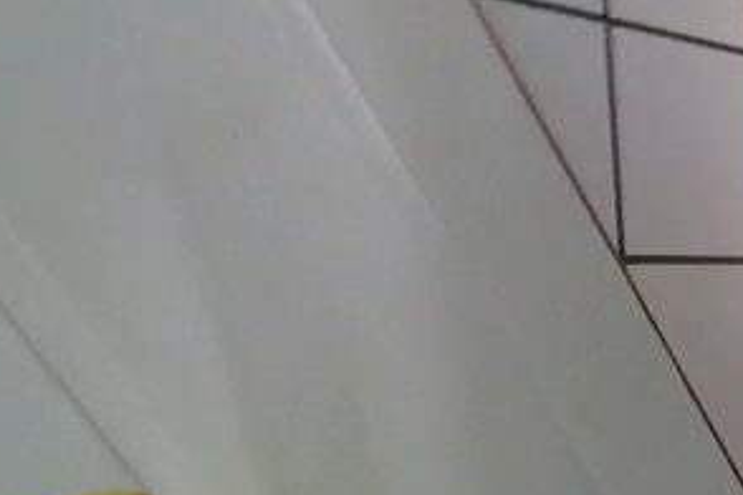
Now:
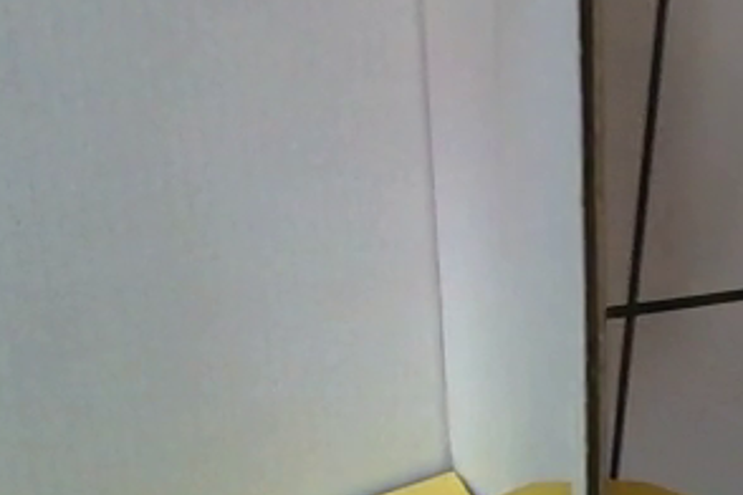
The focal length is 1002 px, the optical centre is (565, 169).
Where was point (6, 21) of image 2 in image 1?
out of view
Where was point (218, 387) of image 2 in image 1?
out of view
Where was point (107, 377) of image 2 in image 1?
out of view
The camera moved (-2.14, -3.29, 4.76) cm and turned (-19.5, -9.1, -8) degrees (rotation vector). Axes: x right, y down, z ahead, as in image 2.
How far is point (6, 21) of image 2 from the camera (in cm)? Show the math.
Match in image 1: out of view, so can't triangulate
Estimated depth ≈ 19.4 cm
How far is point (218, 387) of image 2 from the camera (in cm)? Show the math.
Match in image 1: out of view, so can't triangulate
Estimated depth ≈ 23.2 cm
